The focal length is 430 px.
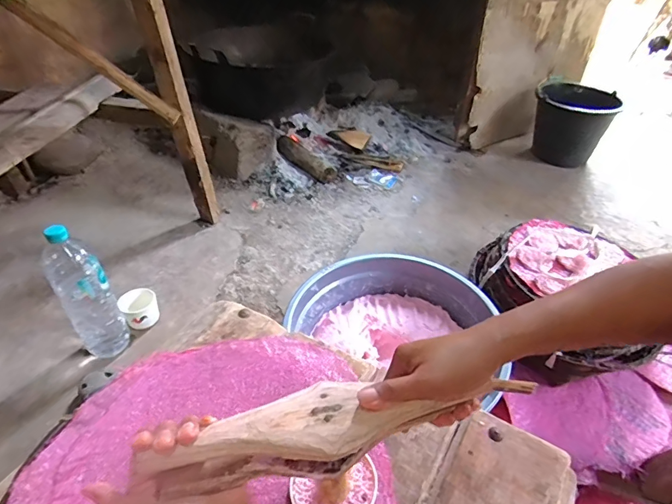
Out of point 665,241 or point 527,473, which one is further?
point 665,241

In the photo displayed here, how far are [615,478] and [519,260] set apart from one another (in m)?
0.458

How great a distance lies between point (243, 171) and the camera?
1.542 metres

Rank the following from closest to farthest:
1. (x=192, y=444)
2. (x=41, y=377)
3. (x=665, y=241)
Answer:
(x=192, y=444)
(x=41, y=377)
(x=665, y=241)

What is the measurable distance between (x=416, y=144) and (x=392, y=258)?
3.103 ft

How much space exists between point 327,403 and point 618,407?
80.0 cm

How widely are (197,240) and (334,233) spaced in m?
0.406

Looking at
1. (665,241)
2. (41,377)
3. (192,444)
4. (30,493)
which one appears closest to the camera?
(192,444)

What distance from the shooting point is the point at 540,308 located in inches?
14.52

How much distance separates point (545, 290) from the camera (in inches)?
35.77

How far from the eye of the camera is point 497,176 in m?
1.613

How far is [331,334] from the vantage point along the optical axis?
0.914m

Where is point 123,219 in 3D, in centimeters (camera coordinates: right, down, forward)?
(-64.1, -9.9, 134.1)

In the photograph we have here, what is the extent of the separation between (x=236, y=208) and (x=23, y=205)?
64.7cm

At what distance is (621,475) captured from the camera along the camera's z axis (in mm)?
743

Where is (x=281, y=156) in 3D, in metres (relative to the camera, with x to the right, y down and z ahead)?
(-0.200, -0.355, 1.602)

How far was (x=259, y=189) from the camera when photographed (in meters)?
1.512

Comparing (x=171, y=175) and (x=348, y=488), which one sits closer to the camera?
(x=348, y=488)

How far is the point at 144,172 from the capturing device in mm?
1578

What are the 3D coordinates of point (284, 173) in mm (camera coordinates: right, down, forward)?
(-185, -284, 1566)

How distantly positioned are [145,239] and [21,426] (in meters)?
0.577

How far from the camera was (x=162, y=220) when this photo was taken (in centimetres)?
134.8
